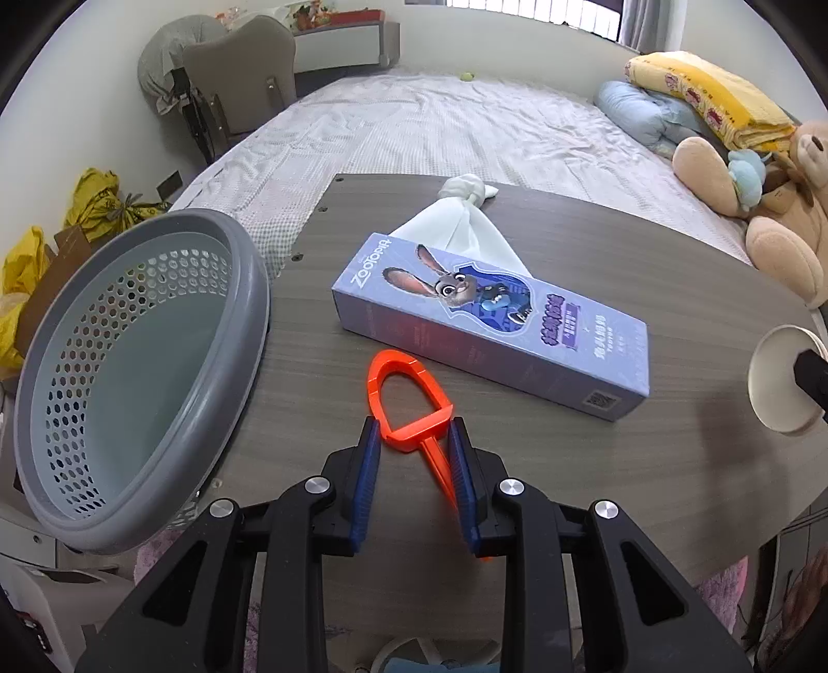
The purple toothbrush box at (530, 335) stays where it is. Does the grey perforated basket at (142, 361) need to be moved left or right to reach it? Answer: Right
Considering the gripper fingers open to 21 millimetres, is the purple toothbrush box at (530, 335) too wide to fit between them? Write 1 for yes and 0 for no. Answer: 1
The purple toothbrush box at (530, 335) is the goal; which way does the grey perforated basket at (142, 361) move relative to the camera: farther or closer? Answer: Closer
